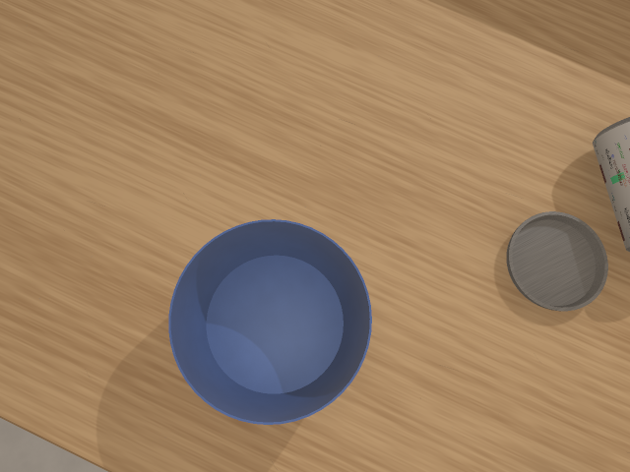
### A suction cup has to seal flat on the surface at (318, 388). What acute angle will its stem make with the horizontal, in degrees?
13°

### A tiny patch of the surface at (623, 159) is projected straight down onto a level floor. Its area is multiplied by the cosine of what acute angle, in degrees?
67°

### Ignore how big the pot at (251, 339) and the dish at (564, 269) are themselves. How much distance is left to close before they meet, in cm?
14.3 cm

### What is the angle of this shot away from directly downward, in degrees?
13°

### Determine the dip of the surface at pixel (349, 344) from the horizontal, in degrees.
78°

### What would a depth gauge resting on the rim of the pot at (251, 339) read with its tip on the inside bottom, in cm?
7.7 cm

